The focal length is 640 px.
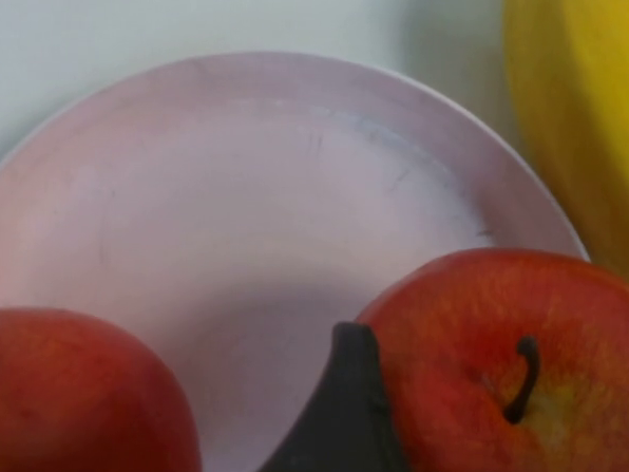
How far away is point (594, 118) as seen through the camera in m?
0.158

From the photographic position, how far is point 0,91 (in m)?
0.196

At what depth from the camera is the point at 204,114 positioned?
185 mm

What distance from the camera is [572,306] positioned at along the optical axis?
11.2 cm

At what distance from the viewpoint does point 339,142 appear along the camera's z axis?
18.9 cm

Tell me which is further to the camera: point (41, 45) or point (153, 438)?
point (41, 45)

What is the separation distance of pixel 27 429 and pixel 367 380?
71 mm

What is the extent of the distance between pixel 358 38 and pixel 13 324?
4.90 inches

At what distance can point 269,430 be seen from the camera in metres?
0.186

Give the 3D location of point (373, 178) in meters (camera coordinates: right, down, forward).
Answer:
(0.017, -0.017, 0.189)

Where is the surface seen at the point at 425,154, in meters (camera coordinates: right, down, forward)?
(0.033, -0.024, 0.188)

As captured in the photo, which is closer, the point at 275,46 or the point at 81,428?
the point at 81,428

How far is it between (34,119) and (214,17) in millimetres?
62

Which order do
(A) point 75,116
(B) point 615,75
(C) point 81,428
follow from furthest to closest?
(A) point 75,116 → (B) point 615,75 → (C) point 81,428

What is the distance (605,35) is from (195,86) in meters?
0.105

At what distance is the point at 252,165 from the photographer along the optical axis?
0.620 ft

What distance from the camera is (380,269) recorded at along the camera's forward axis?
188mm

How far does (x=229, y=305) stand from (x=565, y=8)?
0.390ft

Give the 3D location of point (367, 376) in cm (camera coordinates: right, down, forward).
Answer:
(0.8, 2.0, 9.0)

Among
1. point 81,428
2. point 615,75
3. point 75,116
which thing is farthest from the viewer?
point 75,116

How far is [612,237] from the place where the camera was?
165mm

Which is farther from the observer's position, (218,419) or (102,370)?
(218,419)

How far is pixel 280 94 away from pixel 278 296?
58 millimetres
